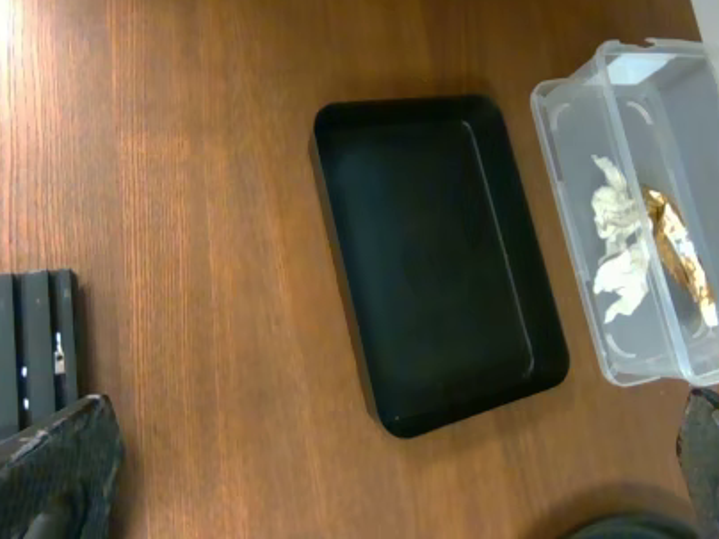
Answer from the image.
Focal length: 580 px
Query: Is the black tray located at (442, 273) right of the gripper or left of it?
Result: right
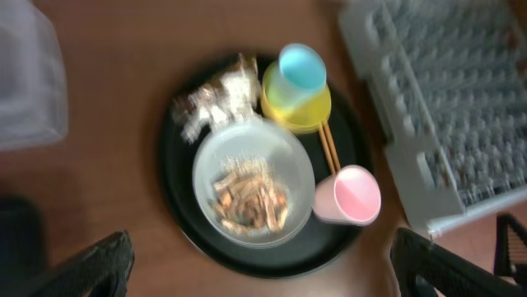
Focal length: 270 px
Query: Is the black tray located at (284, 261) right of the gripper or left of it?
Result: right
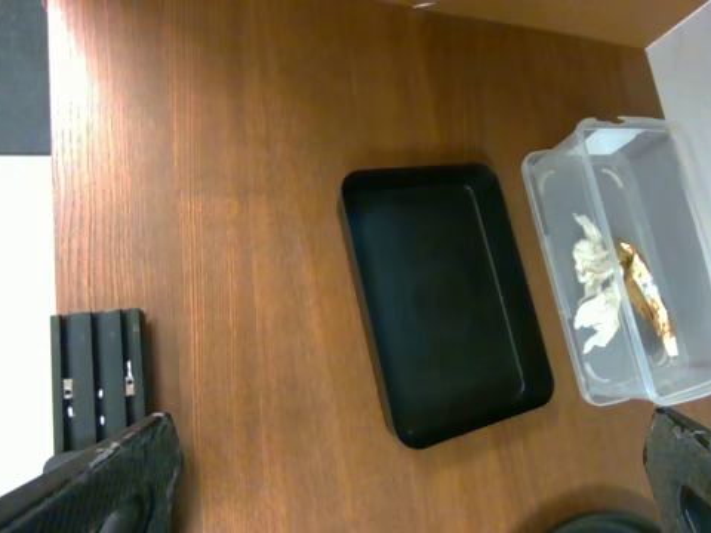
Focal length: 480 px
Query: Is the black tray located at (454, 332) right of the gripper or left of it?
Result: right
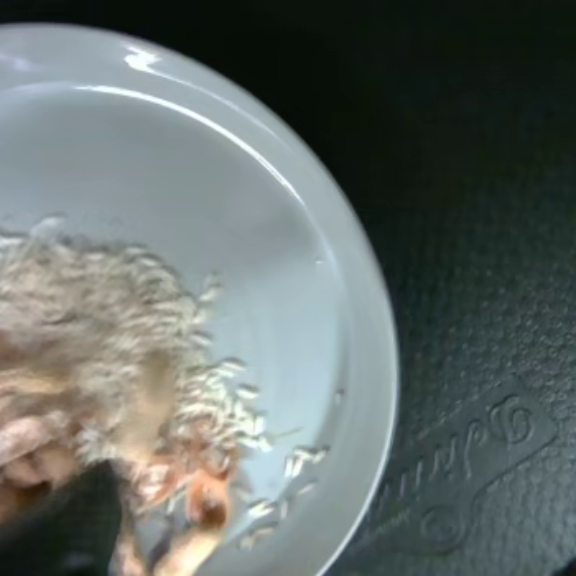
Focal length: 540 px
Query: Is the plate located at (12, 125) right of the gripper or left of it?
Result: left
